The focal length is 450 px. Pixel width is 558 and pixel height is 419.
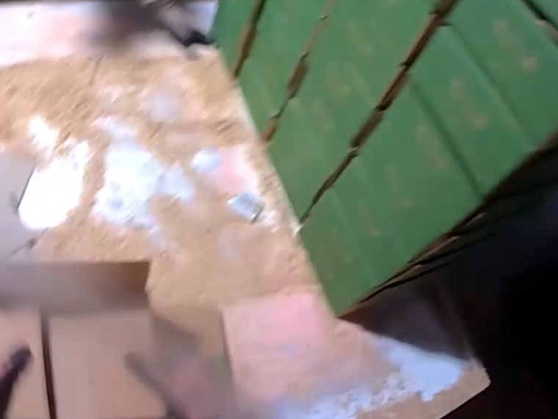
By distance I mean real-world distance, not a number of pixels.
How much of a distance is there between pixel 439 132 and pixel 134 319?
46.1 cm

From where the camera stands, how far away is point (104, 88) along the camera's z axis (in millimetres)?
892

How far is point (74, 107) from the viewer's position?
843mm

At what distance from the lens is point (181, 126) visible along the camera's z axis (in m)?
0.92

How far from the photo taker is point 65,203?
2.432 feet

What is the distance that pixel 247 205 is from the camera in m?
0.87

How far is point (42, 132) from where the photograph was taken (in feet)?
2.57

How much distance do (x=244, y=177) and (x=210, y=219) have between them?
122 mm

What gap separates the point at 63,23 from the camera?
943mm

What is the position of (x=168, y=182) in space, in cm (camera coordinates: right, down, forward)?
(-21.0, -4.9, 84.4)

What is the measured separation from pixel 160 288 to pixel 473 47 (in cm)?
58.8

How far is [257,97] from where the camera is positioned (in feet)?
3.11

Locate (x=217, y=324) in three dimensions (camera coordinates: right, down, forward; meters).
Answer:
(-0.099, 0.193, 0.726)

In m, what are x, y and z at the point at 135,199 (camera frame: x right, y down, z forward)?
(-0.263, -0.013, 0.805)

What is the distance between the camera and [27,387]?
1.515ft
